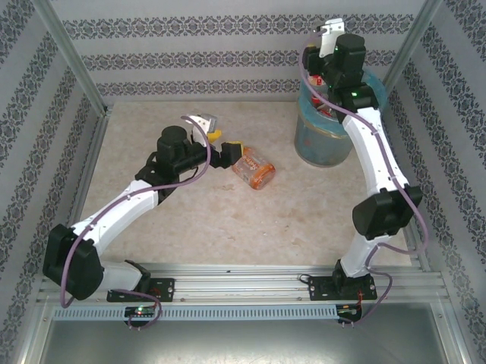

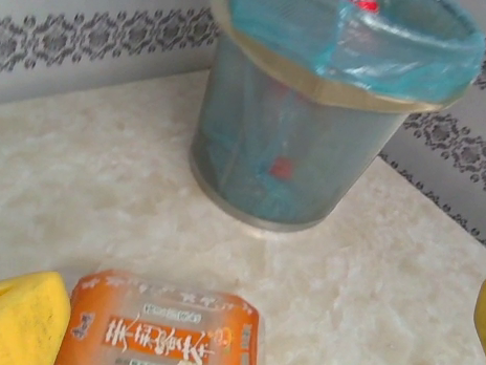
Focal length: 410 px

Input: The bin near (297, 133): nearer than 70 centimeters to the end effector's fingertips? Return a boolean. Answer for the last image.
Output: true
